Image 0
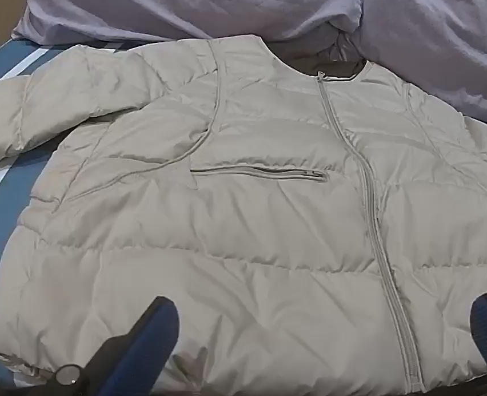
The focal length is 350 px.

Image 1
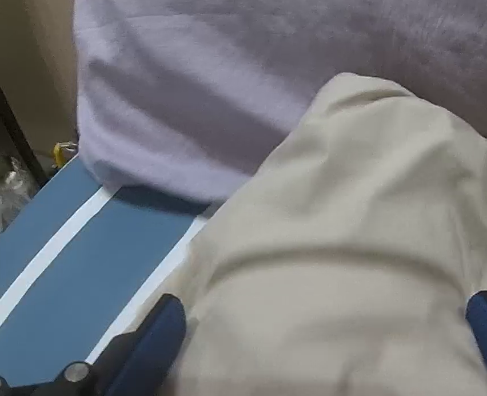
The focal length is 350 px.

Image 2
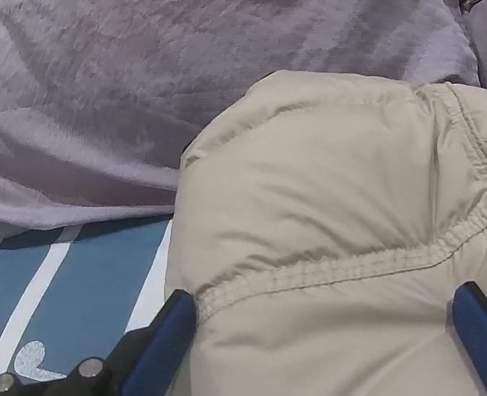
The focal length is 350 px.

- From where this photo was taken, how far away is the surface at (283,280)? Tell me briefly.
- It's about 4.3 in away.
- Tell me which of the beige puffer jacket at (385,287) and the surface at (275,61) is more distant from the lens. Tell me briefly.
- My answer is the surface at (275,61).
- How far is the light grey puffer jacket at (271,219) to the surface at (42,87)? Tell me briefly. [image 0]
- The distance is about 12.4 in.
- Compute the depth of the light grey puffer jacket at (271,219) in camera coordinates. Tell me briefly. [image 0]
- Around 10.7 in.
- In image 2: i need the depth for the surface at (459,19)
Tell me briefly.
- Maybe 9.9 in.
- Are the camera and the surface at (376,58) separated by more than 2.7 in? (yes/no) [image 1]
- yes
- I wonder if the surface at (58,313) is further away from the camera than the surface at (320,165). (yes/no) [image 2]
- yes
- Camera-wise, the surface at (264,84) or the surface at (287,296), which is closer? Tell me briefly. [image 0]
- Should be the surface at (287,296).
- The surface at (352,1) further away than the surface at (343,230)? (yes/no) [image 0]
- yes
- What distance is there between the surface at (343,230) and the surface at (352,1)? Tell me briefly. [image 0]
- My estimate is 17.4 in.
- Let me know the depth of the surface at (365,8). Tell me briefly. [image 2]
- Estimated at 9.4 in.
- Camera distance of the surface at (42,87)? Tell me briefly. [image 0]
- Depth: 14.0 in.
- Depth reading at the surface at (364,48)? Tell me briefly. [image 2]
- Roughly 9.8 in.
